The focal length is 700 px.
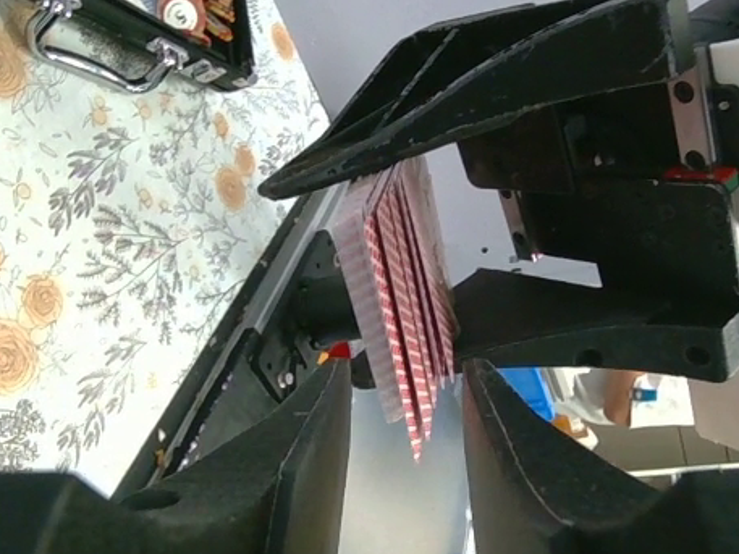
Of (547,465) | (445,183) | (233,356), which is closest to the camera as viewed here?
(547,465)

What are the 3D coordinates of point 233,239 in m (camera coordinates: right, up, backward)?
(-0.113, 0.031, -0.596)

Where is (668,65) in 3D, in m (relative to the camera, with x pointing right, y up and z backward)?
(0.072, 0.051, -0.163)

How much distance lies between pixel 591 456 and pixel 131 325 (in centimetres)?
43.0

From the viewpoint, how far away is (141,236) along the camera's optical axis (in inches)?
19.62

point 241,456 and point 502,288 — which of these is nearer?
point 241,456

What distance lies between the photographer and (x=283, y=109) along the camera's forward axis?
0.714 m

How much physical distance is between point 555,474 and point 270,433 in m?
0.041

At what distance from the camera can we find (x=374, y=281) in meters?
0.173

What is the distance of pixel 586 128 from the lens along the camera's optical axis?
21.6cm

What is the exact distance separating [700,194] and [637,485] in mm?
136

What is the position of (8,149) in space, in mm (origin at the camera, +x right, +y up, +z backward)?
(-207, 74, -413)

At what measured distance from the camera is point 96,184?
1.537ft

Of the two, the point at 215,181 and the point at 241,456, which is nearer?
the point at 241,456

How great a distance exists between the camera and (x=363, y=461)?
72.2 cm

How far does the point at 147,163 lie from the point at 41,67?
97mm

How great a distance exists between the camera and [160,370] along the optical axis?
49.0cm

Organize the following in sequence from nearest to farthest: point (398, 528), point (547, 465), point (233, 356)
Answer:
point (547, 465), point (233, 356), point (398, 528)

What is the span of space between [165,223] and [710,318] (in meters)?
0.412

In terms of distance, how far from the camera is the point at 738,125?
0.181m

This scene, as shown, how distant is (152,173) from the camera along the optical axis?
1.705 feet

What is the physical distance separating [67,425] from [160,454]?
0.080 meters

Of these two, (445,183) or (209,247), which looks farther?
(445,183)
